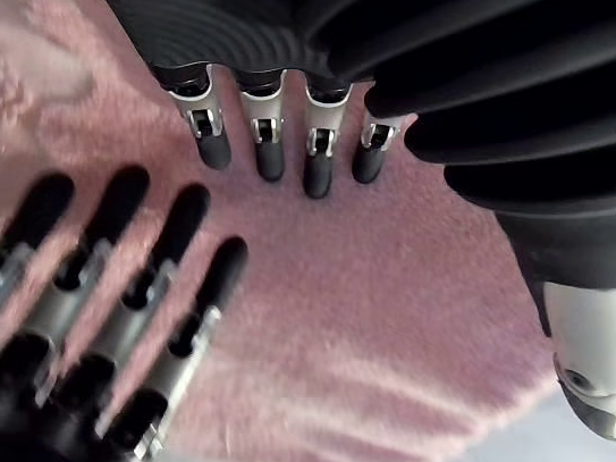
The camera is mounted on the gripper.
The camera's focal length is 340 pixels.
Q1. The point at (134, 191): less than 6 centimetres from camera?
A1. No.

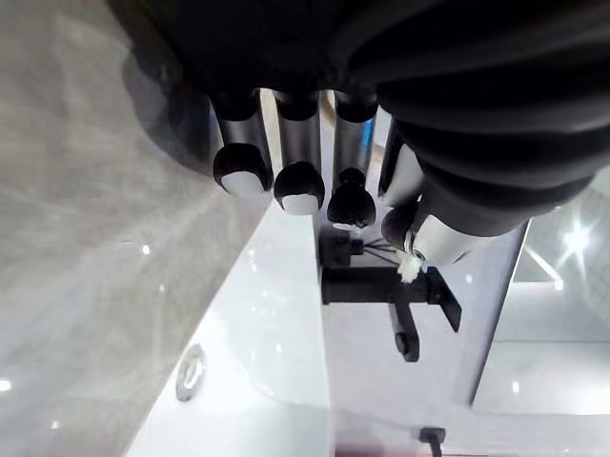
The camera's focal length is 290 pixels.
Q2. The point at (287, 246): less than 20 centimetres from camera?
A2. No.

